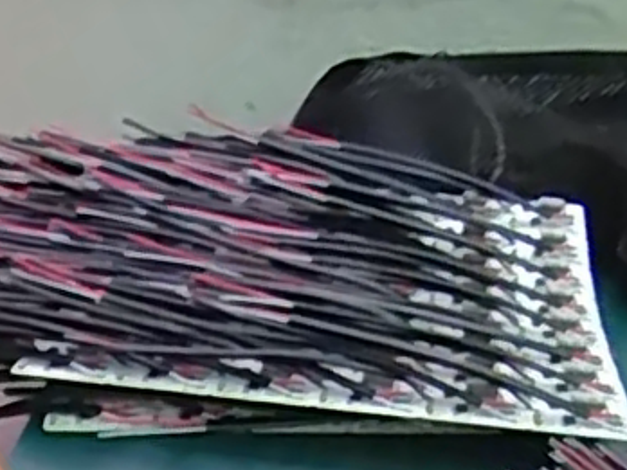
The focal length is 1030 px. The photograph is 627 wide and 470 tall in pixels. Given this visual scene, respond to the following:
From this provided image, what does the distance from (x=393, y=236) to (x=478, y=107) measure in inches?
5.75

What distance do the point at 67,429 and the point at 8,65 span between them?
0.367m

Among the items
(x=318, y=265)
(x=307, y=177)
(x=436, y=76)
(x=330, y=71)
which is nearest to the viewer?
(x=318, y=265)

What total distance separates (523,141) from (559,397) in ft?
0.815

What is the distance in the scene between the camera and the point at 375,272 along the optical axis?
490mm

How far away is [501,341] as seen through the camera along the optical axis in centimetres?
43.9

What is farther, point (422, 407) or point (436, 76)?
point (436, 76)

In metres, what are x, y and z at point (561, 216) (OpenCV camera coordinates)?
(0.132, -0.010, 0.556)

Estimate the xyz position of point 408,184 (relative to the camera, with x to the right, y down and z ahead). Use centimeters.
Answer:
(5.1, -2.7, 56.2)

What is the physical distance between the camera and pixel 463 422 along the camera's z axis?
0.392 metres

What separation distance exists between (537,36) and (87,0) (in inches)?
12.30

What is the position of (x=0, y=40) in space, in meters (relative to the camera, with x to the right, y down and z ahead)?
(-0.214, -0.133, 0.698)

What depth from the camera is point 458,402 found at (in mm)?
393

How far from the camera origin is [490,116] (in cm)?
62.9

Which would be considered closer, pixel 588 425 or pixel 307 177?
pixel 588 425

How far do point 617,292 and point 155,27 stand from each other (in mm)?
343

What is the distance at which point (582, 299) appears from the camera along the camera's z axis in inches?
19.56

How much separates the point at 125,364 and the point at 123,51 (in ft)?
1.083

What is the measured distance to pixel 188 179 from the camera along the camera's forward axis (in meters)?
0.559

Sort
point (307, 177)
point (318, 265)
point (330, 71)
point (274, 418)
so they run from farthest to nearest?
point (330, 71), point (307, 177), point (318, 265), point (274, 418)

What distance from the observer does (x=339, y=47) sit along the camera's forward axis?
71.5 centimetres

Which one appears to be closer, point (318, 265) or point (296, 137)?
point (318, 265)

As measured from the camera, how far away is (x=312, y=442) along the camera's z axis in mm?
412
